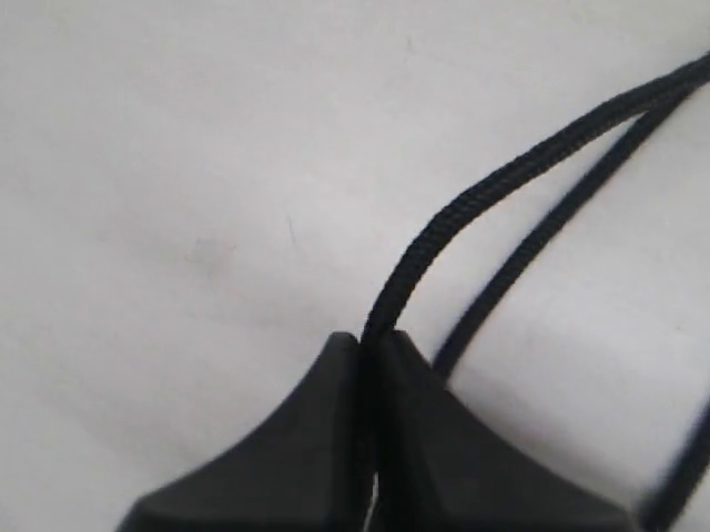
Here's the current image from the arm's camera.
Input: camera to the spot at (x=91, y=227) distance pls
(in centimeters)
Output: Around 22.1 centimeters.
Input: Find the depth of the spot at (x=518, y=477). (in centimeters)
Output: Around 6.4 centimeters.
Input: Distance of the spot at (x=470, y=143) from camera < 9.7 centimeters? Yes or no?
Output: No.
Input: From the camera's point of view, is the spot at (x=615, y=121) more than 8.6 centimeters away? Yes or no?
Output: Yes.
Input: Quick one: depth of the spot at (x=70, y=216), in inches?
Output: Around 8.8 inches.
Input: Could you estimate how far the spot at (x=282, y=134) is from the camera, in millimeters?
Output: Around 206 millimeters.
